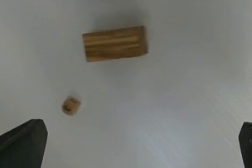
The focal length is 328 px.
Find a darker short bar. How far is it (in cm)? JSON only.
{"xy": [114, 43], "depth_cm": 32.5}
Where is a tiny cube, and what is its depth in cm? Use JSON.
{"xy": [71, 104], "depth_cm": 37.1}
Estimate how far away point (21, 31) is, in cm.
38.2
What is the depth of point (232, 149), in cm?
34.6
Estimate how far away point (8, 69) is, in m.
0.397
